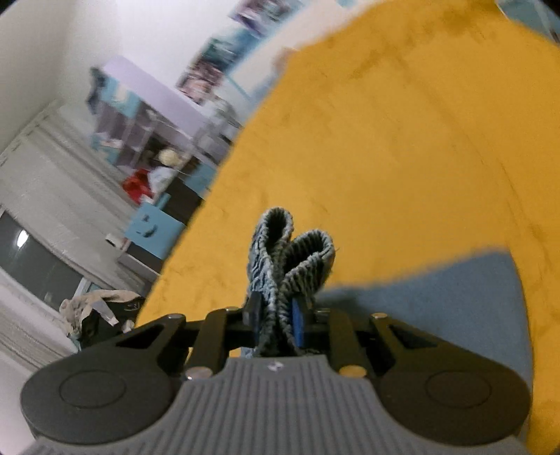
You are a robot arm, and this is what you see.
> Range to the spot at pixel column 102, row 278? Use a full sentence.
The range from the camera to the spot at pixel column 102, row 278 is 210.3 centimetres.
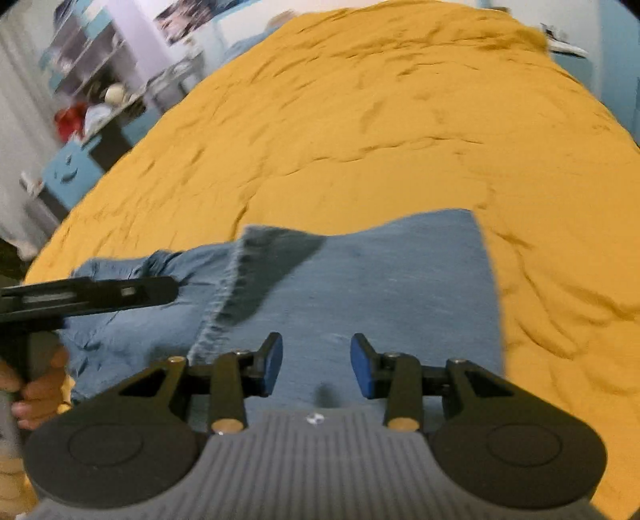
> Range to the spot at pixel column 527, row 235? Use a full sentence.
The range from the camera to the spot at pixel column 527, row 235 is 27.2 centimetres.
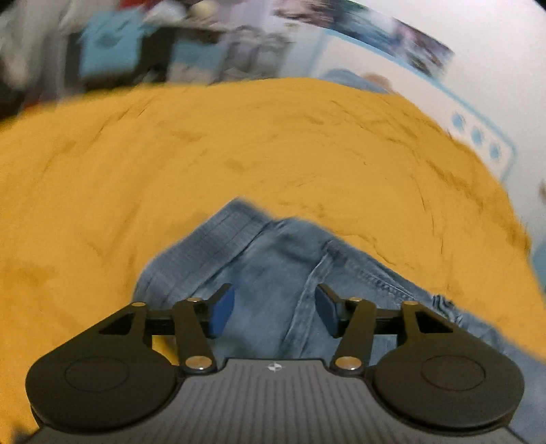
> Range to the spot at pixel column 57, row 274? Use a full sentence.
The range from the camera to the spot at pixel column 57, row 274 is 20.7 centimetres.
